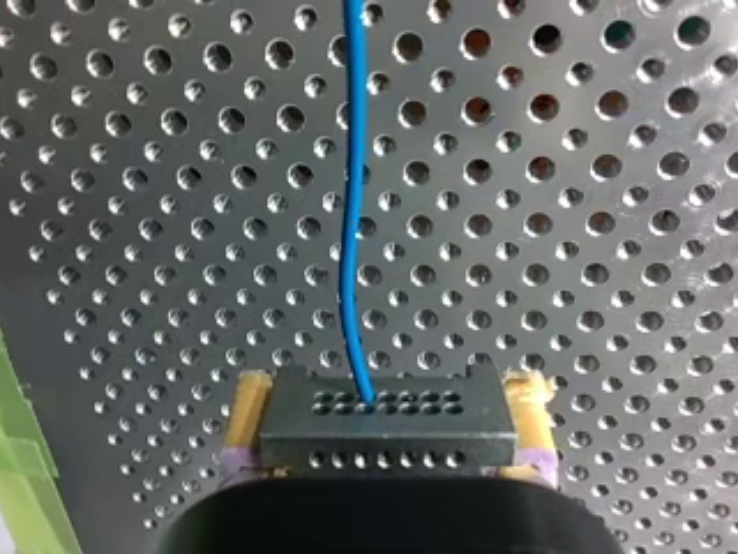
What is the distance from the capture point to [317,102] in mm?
223

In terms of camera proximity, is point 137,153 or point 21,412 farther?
point 21,412

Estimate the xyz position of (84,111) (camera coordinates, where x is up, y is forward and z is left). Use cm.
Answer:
(5.5, 23.8, 9.6)

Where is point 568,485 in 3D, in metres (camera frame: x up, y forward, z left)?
(-0.091, 0.298, -0.087)

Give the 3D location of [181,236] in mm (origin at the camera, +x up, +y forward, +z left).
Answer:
(15, 259, 69)

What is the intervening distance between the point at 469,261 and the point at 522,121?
0.054 metres

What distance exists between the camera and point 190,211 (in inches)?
9.94

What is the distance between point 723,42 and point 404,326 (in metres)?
0.139

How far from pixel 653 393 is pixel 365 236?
0.127 m

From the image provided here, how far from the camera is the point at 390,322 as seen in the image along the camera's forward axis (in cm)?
26.6

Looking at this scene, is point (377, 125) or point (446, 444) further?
point (377, 125)

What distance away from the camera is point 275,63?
22.0cm

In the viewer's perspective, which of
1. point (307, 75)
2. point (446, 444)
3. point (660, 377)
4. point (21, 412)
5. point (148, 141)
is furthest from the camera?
point (21, 412)

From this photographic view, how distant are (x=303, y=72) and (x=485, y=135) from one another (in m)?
0.060

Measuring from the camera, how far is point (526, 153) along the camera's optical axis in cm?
22.2

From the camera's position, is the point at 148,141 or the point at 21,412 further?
the point at 21,412

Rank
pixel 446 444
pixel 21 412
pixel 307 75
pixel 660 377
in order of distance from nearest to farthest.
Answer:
pixel 446 444
pixel 307 75
pixel 660 377
pixel 21 412

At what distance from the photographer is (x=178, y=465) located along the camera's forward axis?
1.083 feet

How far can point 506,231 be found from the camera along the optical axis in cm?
23.8

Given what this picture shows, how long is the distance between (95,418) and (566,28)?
257mm

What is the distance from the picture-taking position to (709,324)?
248 millimetres

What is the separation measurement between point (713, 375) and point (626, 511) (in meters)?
0.083

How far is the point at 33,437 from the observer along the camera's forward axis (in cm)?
33.5
